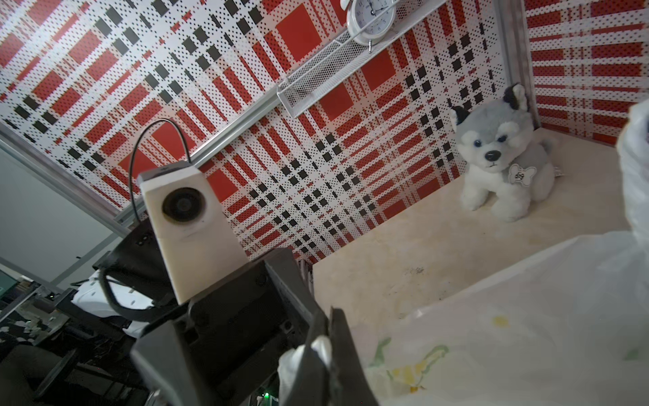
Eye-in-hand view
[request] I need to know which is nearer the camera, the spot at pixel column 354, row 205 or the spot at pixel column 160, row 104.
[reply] spot at pixel column 160, row 104
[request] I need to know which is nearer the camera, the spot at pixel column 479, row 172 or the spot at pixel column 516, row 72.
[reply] spot at pixel column 479, row 172
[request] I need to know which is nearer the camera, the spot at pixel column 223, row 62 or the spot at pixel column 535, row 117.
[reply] spot at pixel column 223, row 62
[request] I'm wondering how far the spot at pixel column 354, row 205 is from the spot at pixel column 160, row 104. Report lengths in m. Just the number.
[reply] 0.534
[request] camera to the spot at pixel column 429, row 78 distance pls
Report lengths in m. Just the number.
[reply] 0.547
